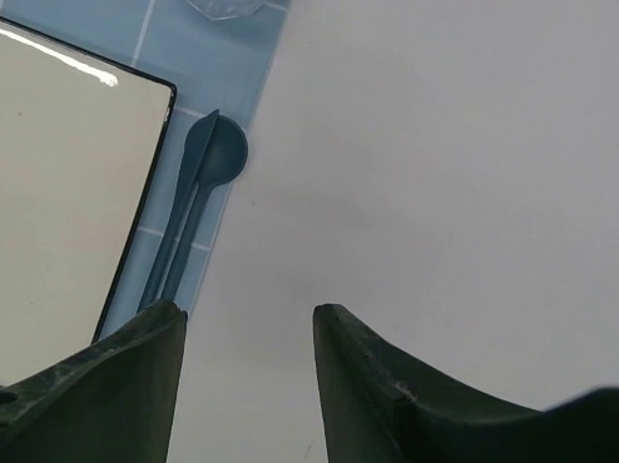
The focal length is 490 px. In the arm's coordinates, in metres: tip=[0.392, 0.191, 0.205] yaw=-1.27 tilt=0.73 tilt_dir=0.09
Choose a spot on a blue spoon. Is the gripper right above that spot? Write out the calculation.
Blue spoon: at (227, 150)
Spot straight below the gripper: (201, 230)
Offset right in the picture ≈ 0.016 m
Offset up in the picture ≈ 0.053 m
Picture right, in the arm's axes = (cos(yaw), sin(yaw)) = (cos(-1.27), sin(-1.27)) = (0.296, -0.955)
Picture up, in the arm's axes = (-sin(yaw), cos(yaw)) = (0.955, 0.296)
Move = offset right · picture right + offset up · picture up = 0.016 · (0.296, -0.955) + 0.053 · (0.955, 0.296) = (0.055, 0.000) m
Goal = tip + move = (0.392, 0.191) + (0.055, 0.000) = (0.447, 0.191) m
Length of the move = √(0.055² + 0.000²) = 0.055 m
Lined up (within 0.02 m)? 0.055 ≥ 0.02, so no
